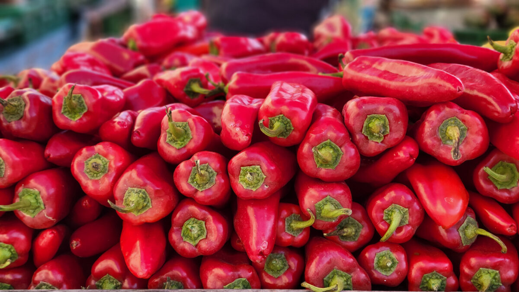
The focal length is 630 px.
<question>the depth at point (177, 88)? In cm, please.</question>
<answer>85.0 cm</answer>
<question>Measure the straight-line distance from the red pepper located at (267, 81) to the bell pepper located at (399, 81). In cm, please.</question>
<answer>17.4 cm</answer>
<question>I need the actual distance from the curved red pepper located at (145, 191) to point (254, 207), not the on-screen one. In cm, please.</question>
<answer>11.6 cm</answer>
